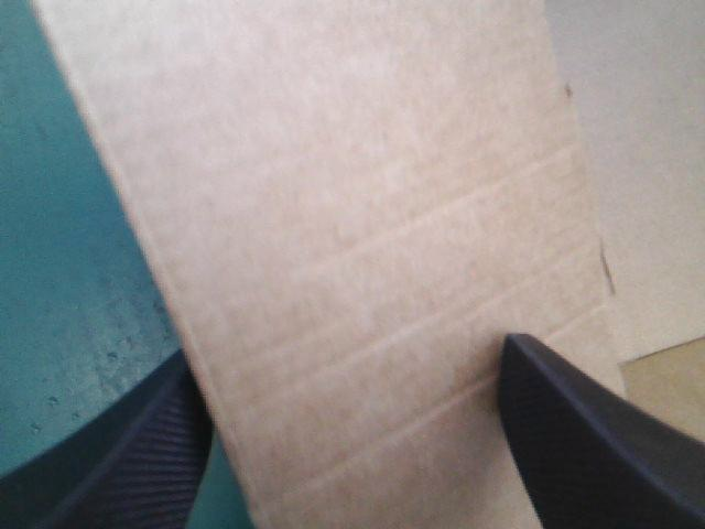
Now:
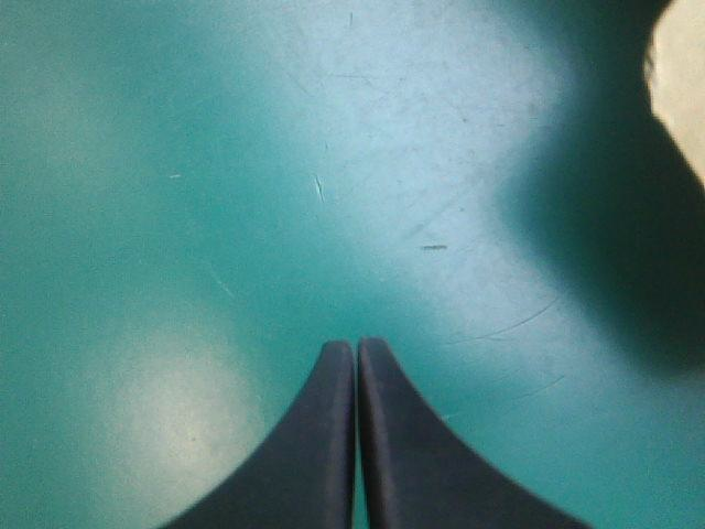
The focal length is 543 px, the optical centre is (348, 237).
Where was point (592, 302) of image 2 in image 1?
out of view
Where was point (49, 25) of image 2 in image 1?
out of view
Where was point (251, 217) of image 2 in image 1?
out of view
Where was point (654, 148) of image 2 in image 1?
out of view
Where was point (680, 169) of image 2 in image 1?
out of view
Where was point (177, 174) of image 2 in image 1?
out of view
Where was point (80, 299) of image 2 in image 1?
out of view
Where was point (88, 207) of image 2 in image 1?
out of view
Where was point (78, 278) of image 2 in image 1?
out of view
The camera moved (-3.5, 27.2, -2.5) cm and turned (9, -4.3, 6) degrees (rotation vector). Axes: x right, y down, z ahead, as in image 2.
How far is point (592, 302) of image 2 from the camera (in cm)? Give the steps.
Match in image 1: out of view, so can't triangulate
Estimated depth ≈ 20.2 cm
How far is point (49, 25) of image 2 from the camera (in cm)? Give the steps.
Match in image 1: out of view, so can't triangulate
Estimated depth ≈ 23.1 cm
